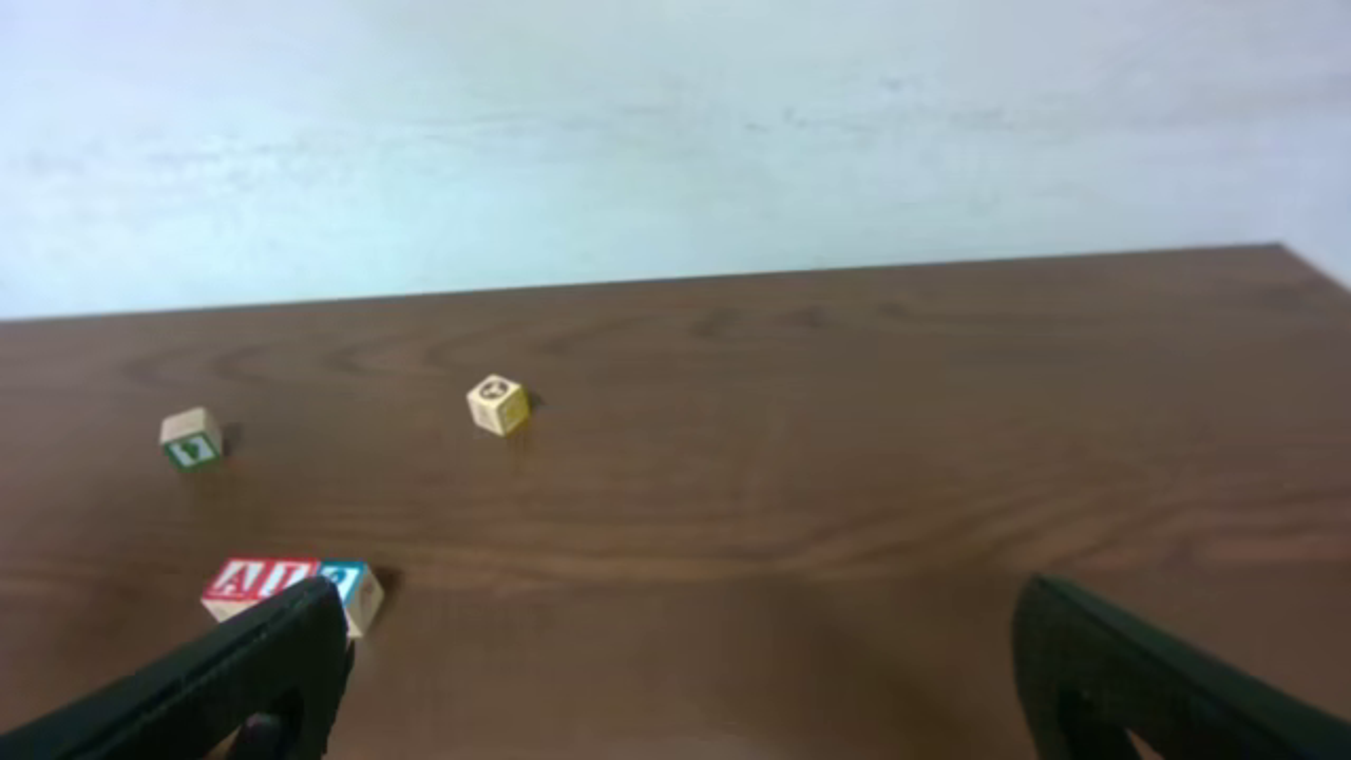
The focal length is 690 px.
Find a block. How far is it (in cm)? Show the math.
Pixel: (191, 431)
Edge pixels: (182, 414), (201, 466)
Size in the image = √((201 - 182)² + (466 - 414)²) = 55 px
True size ≈ 4.1 cm
Distance from the camera = focal length · true size / size in the image = 690 · 4.1 / 55 = 51.4 cm
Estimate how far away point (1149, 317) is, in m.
0.567
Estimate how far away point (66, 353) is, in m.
0.656
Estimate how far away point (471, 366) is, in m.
0.589
